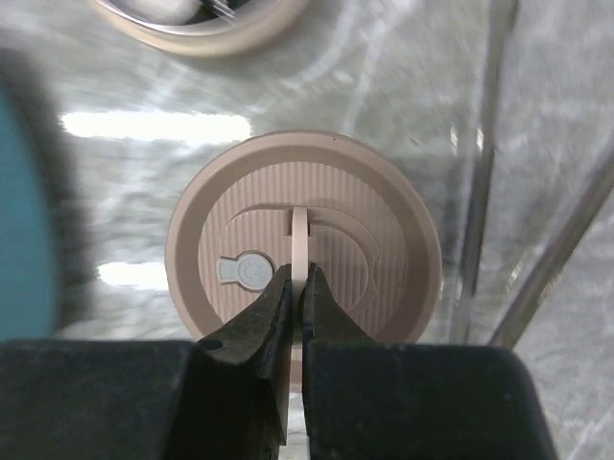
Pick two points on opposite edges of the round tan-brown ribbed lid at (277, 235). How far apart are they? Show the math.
True size ≈ 11.0 cm
Opposite edges: (168, 233), (437, 238)
Size in pixels = √((437 - 168)² + (238 - 233)²) = 269 px
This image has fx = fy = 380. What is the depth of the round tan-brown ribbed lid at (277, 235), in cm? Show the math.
Distance from the camera = focal length · true size / size in pixels = 380 · 11.0 / 269 = 15.5 cm
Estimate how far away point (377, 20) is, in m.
0.202
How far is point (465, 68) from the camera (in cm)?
20.7
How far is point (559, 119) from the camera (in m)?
0.212
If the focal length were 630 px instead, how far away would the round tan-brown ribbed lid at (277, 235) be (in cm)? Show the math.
Distance from the camera = focal length · true size / size in pixels = 630 · 11.0 / 269 = 25.8 cm
